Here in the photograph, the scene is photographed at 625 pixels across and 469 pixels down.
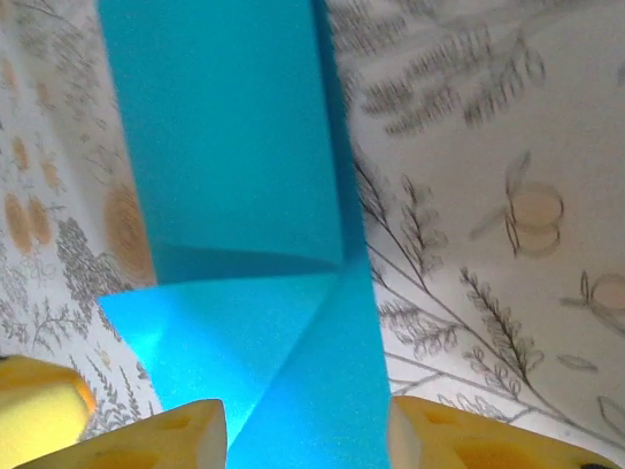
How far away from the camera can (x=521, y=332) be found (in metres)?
0.094

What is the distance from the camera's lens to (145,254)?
0.188 metres

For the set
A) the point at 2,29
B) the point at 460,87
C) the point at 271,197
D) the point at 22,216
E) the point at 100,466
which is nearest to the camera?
the point at 100,466

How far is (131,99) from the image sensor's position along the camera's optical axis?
0.545 feet

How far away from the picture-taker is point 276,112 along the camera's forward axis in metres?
0.122

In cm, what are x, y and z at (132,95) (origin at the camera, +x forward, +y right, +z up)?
(16.6, -6.7, 5.1)

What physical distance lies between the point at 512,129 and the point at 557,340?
0.140 ft

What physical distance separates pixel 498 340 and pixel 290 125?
0.240ft

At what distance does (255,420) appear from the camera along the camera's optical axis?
0.161 m

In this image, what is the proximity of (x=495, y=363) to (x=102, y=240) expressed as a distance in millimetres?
181

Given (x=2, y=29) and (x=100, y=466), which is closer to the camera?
(x=100, y=466)

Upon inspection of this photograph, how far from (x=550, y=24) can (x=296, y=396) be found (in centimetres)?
11.9

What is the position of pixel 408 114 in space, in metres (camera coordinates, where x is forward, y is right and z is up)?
(0.099, 0.021, 0.026)

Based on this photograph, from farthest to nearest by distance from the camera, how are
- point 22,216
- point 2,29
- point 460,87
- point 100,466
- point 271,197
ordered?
1. point 22,216
2. point 2,29
3. point 271,197
4. point 460,87
5. point 100,466

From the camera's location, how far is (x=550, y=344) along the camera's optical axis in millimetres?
90

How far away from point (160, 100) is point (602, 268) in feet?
0.455

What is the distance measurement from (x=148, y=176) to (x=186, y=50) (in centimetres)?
5.2

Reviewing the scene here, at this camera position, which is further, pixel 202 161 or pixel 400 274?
pixel 202 161

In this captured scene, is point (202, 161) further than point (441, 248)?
Yes

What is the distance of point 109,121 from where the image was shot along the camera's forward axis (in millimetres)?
181

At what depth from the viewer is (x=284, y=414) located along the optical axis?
0.493 feet

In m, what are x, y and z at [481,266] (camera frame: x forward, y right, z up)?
(0.096, 0.036, -0.007)

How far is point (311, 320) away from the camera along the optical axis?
0.131 metres
